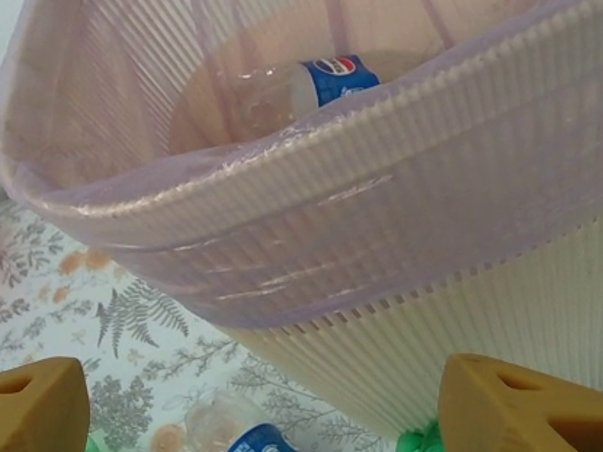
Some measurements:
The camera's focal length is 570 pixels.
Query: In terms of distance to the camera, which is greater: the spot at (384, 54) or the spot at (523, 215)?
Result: spot at (384, 54)
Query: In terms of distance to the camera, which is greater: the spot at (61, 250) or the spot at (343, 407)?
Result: spot at (61, 250)
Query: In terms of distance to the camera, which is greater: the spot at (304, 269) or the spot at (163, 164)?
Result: spot at (304, 269)
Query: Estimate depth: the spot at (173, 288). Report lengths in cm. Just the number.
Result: 19.2
